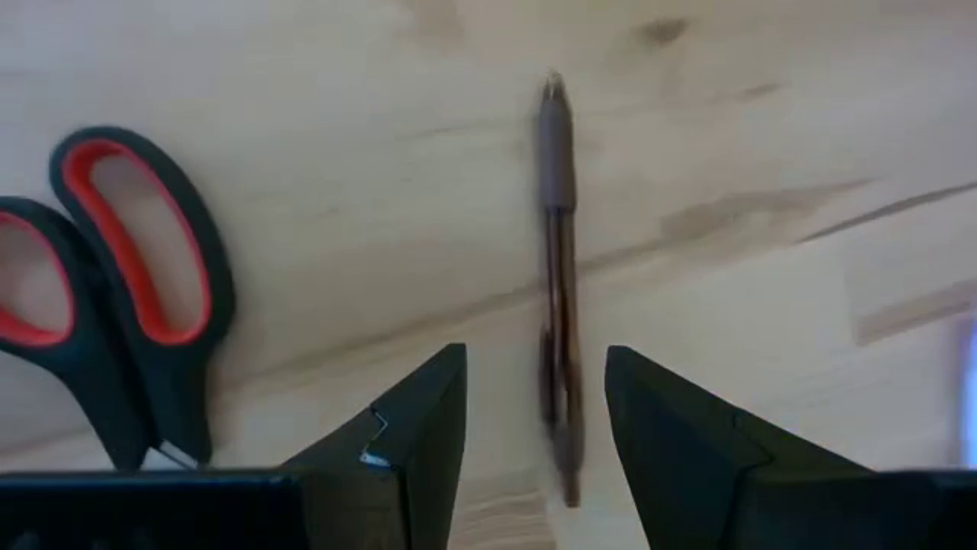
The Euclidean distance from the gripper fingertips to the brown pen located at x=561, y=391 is 2.4 in.
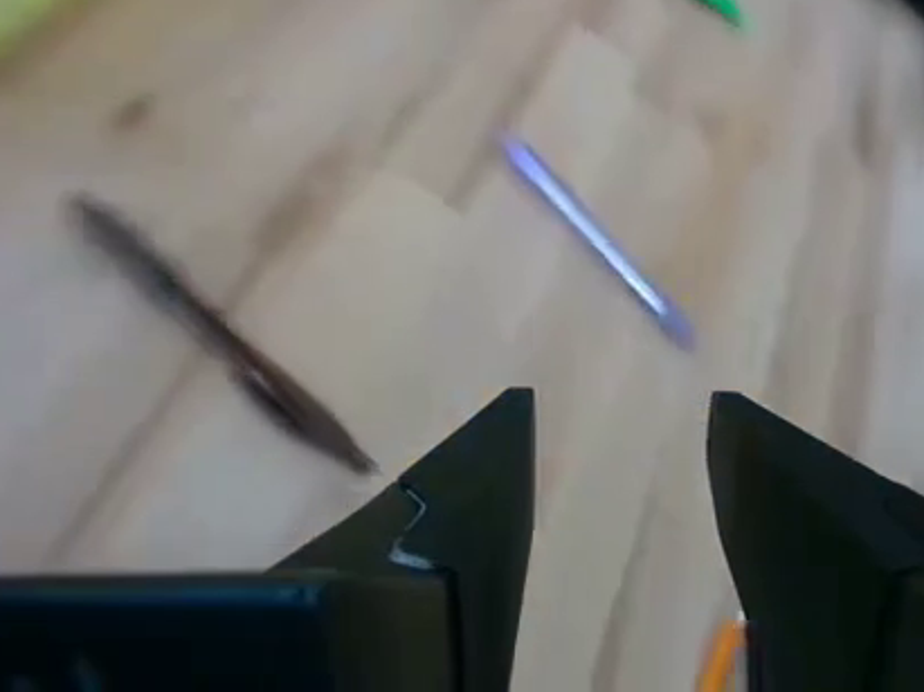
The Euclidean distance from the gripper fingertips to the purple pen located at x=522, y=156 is 10.2 in.
